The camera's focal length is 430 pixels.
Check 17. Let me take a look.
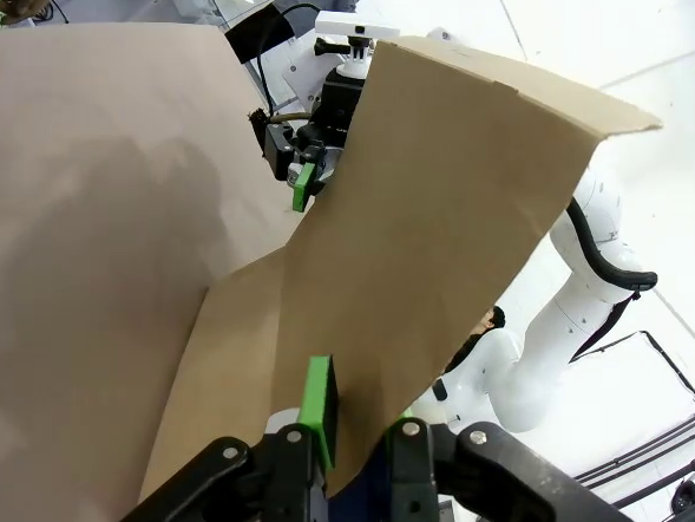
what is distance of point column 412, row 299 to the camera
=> approx. 134 mm
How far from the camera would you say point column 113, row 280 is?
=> approx. 253 mm
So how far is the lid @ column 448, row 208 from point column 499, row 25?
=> approx. 3992 mm
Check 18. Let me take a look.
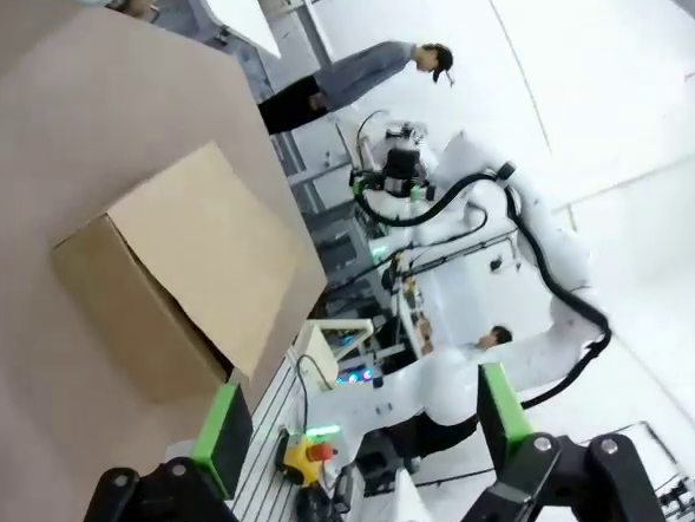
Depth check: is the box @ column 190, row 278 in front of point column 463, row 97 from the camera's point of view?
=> yes
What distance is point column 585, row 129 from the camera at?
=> approx. 3542 mm
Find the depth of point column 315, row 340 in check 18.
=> approx. 1385 mm
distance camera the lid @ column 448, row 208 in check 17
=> approx. 126 mm
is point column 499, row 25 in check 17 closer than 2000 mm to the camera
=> no
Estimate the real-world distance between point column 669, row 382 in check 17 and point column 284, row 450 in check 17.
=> approx. 3070 mm
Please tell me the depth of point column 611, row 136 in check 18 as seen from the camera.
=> approx. 3493 mm
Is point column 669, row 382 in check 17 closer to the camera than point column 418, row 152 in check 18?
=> no
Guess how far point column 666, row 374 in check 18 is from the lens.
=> approx. 2612 mm
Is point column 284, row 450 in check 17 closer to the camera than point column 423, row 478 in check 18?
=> yes
